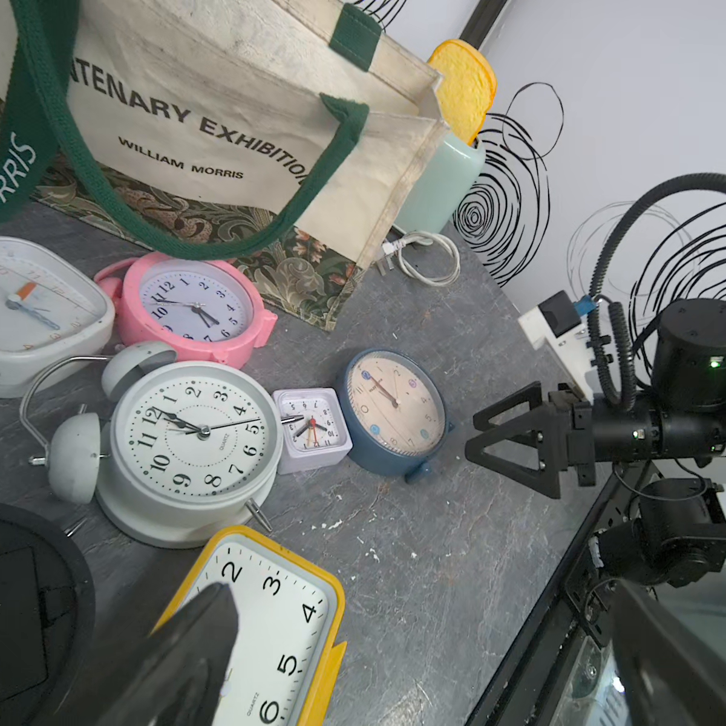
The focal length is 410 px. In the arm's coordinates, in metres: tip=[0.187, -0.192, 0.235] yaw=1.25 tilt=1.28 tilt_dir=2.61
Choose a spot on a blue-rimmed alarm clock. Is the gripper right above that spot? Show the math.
Blue-rimmed alarm clock: pixel (397, 421)
Going straight down, the gripper lands at: (202, 698)
Gap right in the image ~ 0.104 m
Gap up in the image ~ 0.206 m
Image right, in the arm's axes = (cos(yaw), sin(yaw)) = (cos(1.25), sin(1.25)) = (0.315, 0.949)
Image up, in the arm's axes = (-sin(yaw), cos(yaw)) = (-0.949, 0.315)
Move = gap right * image right + gap up * image up = 0.104 * (0.315, 0.949) + 0.206 * (-0.949, 0.315) = (-0.163, 0.164) m
Goal = tip + move = (0.187, -0.192) + (-0.163, 0.164) = (0.024, -0.028) m
Distance to move = sqrt((-0.163)**2 + 0.164**2) = 0.231 m
Lined up (within 0.02 m)? 0.231 >= 0.02, so no
